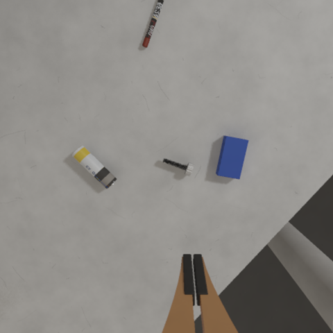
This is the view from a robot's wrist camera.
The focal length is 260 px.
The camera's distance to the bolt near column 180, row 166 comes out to 38.2cm.
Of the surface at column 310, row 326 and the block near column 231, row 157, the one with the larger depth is the surface at column 310, row 326.
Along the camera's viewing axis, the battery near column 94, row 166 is 37.6cm out.
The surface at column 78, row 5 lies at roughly 35.7cm from the camera.
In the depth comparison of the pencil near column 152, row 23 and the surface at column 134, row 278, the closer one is the pencil near column 152, row 23.
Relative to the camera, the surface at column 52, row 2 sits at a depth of 35.7cm.
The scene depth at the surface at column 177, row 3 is 35.3cm.
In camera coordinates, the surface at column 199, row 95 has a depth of 37.4cm.
